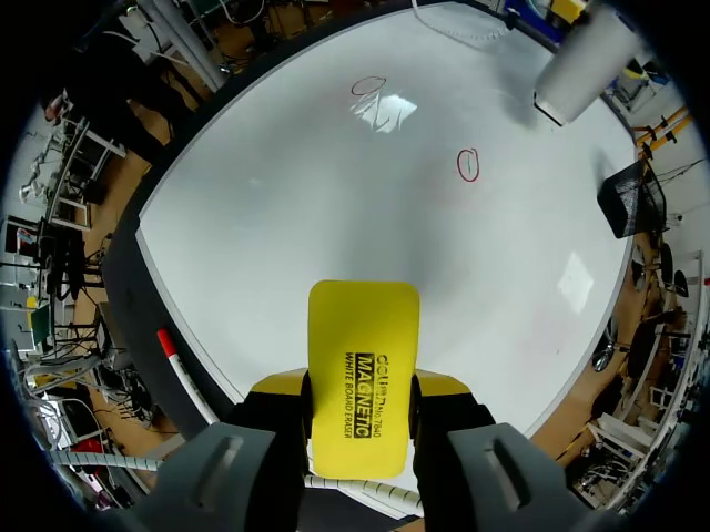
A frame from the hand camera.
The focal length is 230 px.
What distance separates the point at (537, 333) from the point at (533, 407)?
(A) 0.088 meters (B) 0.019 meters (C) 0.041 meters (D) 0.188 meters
A
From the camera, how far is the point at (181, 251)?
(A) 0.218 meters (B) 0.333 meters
A
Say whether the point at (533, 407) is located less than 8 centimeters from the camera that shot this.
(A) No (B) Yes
A
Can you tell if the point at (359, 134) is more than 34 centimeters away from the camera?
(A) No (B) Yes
A
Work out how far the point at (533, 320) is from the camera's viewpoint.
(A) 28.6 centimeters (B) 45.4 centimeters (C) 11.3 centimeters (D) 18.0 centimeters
D
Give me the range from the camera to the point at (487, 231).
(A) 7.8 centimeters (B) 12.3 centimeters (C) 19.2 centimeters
C
